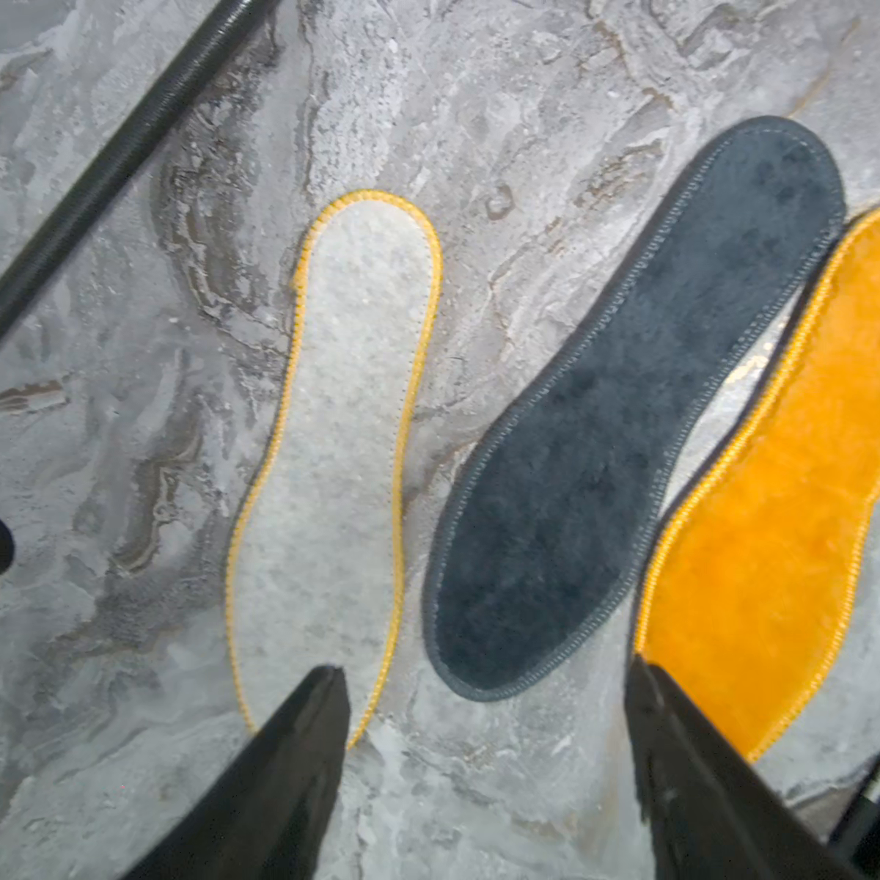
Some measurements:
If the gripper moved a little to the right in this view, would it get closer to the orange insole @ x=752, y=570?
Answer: yes
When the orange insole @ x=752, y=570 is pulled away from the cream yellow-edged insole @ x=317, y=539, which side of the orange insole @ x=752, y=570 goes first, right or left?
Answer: right
